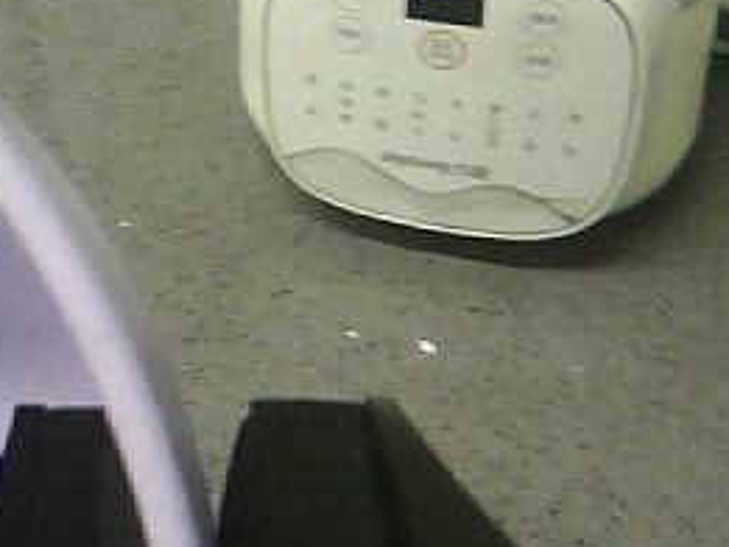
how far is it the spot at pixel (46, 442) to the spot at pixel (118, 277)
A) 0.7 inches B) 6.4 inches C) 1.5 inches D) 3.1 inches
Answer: A)
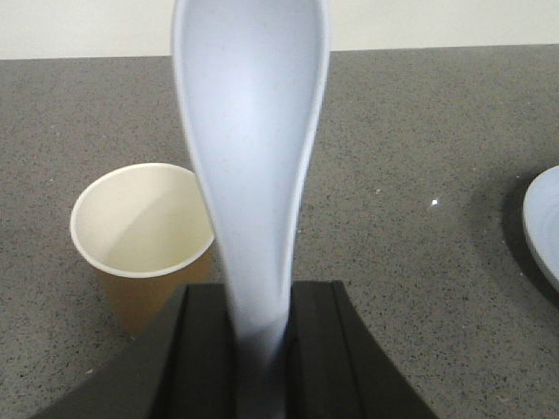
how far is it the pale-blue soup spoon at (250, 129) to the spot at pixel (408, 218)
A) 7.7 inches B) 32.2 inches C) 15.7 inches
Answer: C)
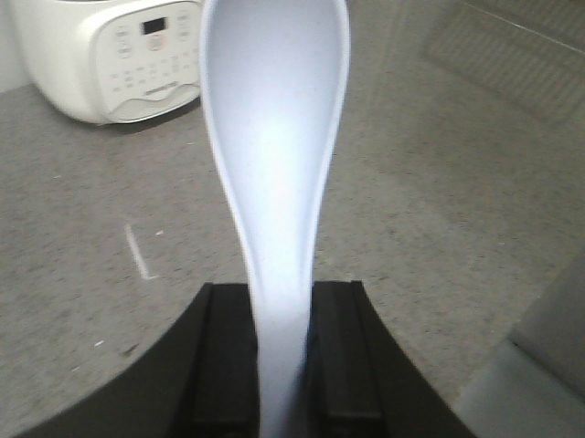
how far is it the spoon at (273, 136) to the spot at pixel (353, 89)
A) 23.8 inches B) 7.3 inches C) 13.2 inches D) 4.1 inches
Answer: A)
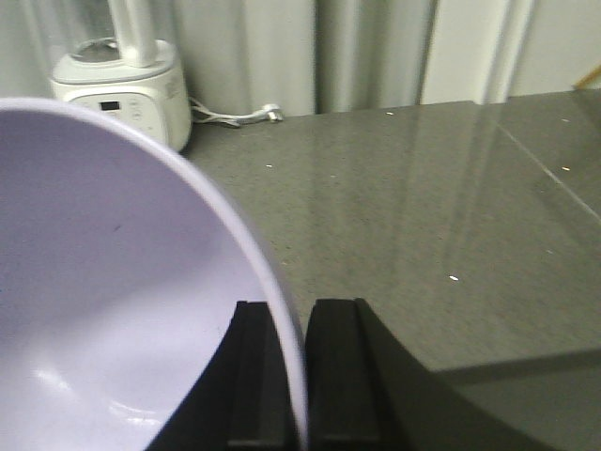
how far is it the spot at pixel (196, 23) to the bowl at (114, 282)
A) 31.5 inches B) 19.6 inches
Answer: A)
